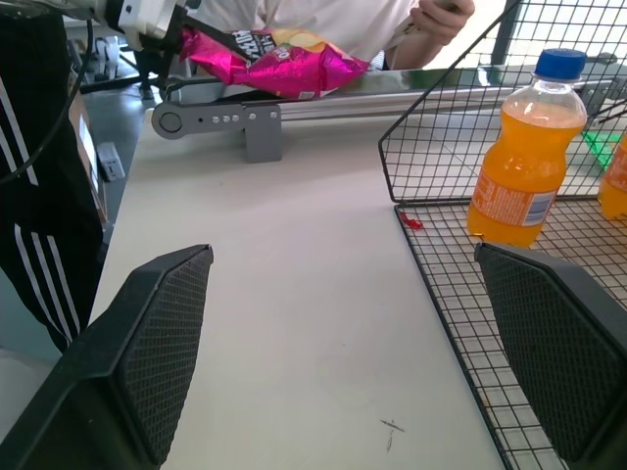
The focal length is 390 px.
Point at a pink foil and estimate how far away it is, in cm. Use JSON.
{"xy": [310, 73], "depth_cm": 41.2}
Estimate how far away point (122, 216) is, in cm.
38.3
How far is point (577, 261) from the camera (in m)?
0.328
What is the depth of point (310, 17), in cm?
73.9
